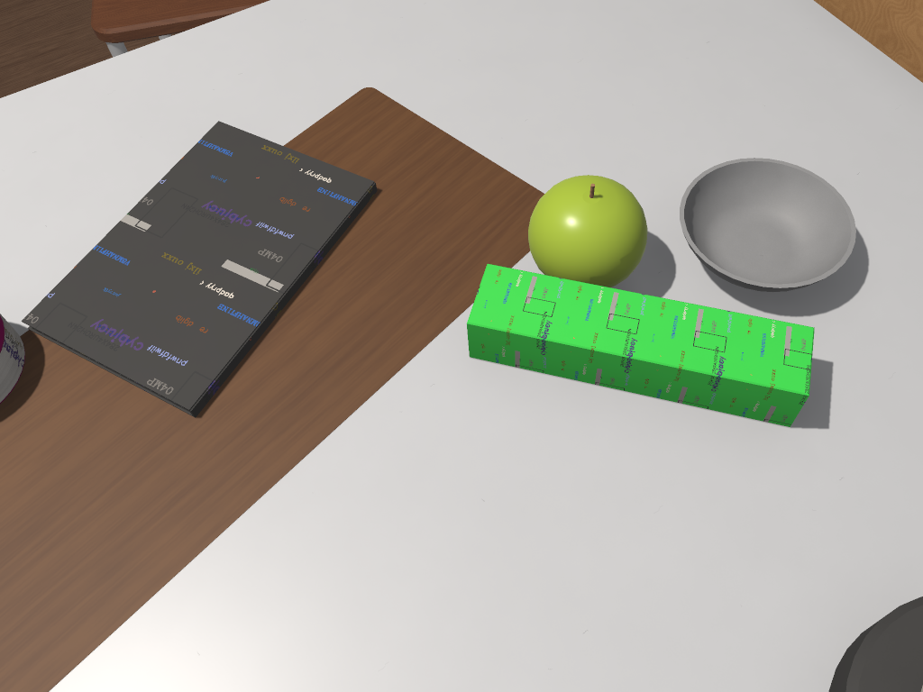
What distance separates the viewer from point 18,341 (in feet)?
1.775

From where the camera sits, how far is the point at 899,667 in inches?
15.23

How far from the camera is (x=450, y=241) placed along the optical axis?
1.915 feet

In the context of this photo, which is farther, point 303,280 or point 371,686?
point 303,280

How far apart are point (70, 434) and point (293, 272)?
17.2cm

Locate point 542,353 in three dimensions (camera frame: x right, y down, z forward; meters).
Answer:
(0.049, 0.005, 0.503)

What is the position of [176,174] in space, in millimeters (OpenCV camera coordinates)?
(-212, -127, 619)

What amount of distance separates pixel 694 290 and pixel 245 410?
0.299 meters

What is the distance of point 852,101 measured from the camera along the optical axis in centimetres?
63.8

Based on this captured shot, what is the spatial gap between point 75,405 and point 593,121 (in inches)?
16.52

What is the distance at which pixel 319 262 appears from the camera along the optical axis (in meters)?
0.579

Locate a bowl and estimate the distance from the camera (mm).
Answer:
(767,224), 572 mm

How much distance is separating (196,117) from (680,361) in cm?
43.1

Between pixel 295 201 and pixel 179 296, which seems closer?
pixel 179 296

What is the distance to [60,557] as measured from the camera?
1.552ft

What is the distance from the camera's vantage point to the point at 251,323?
542 mm

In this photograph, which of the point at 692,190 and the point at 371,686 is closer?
the point at 371,686

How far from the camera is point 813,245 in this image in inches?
21.83
